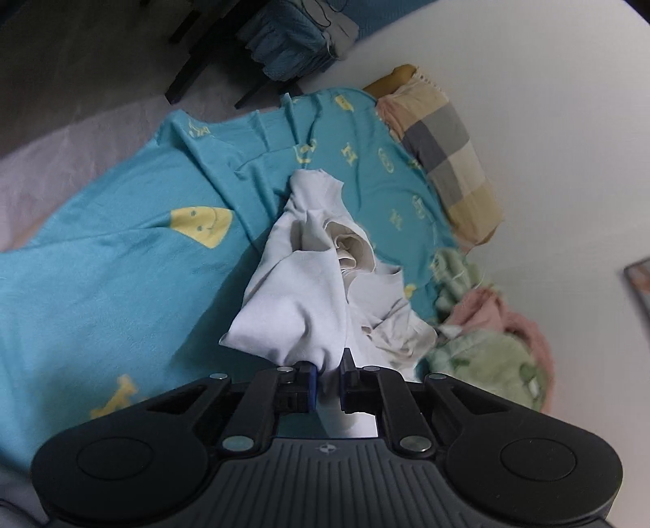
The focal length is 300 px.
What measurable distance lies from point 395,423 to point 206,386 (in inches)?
2.29

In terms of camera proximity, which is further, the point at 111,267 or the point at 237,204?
the point at 237,204

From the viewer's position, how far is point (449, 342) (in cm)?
64.4

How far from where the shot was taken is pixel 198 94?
0.84m

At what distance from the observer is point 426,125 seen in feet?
3.07

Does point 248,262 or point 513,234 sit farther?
point 513,234

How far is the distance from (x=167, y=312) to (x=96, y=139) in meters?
0.67

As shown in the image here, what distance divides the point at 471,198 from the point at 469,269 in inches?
13.42

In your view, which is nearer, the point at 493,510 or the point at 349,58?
the point at 493,510

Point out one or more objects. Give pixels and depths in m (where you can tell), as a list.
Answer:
- crumpled white garment (308, 284)
- checked pillow (446, 162): 0.985 m
- teal bed sheet (101, 284): 0.193 m

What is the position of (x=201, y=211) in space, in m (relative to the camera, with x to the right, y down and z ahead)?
(-0.127, -0.071, 0.278)

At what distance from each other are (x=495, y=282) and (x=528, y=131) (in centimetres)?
79.6

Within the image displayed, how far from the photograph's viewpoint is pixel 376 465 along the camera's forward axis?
0.05 metres

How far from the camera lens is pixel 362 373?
0.11 meters

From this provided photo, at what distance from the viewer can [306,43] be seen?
2.403ft

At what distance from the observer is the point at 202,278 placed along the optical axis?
0.27 metres

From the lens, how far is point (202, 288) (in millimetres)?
272

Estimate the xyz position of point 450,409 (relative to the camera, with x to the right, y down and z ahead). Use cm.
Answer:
(3.3, 3.4, 7.3)
